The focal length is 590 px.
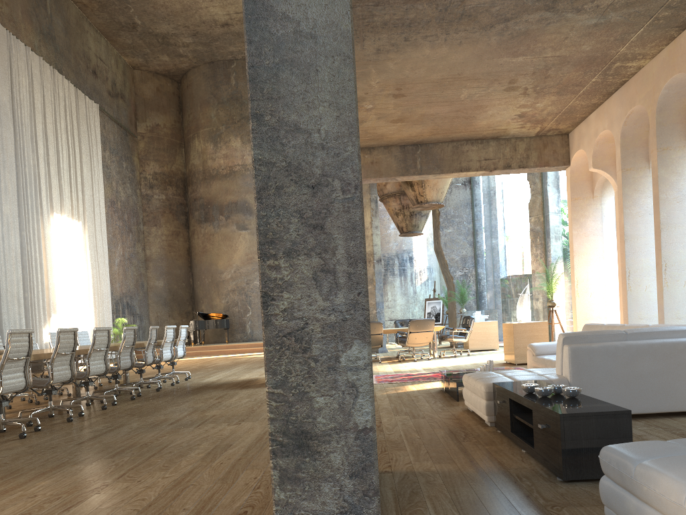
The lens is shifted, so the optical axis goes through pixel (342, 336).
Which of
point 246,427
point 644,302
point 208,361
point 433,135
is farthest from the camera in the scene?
point 208,361

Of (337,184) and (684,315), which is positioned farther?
(684,315)

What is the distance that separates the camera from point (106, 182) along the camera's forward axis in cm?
2051

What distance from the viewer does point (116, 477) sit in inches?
149

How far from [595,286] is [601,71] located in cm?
378

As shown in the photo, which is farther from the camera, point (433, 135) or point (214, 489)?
point (433, 135)

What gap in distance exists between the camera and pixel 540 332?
1002cm

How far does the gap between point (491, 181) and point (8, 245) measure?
66.8ft

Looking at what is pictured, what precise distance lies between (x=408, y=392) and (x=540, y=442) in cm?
381

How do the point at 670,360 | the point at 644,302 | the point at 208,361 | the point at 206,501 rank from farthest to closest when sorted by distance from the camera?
1. the point at 208,361
2. the point at 644,302
3. the point at 670,360
4. the point at 206,501

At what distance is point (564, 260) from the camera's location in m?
27.7

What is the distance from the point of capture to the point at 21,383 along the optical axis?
5778 millimetres

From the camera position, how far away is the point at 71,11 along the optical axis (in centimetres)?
1861

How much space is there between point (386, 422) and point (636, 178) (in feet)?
17.9

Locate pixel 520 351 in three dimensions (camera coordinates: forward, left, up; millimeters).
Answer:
(10041, -3033, -247)

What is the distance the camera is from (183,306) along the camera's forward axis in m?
25.0

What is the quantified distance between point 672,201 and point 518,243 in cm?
2590

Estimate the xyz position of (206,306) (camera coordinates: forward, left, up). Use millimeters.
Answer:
(24287, 5652, 1281)

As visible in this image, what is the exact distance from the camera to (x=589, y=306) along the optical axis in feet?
32.9

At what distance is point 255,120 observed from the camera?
2.41m

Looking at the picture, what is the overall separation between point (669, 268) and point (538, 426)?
489 centimetres

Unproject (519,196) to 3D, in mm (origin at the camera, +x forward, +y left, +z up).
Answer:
(40098, -12023, 9552)

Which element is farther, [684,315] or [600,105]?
[600,105]
